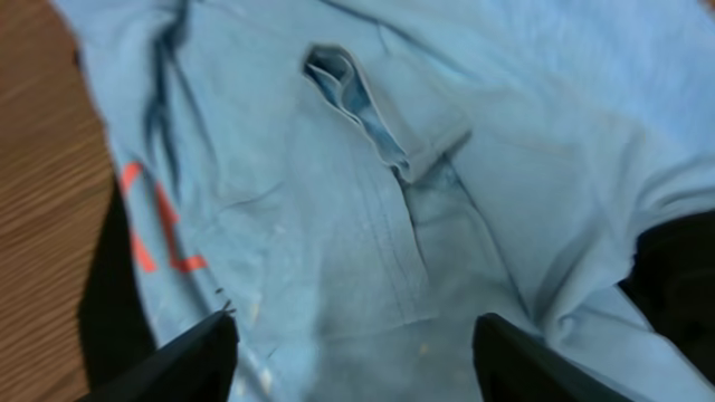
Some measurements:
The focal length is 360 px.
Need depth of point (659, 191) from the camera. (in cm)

15.2cm.

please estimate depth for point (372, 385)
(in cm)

15.8cm.

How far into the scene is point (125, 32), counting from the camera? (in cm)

18.0cm.

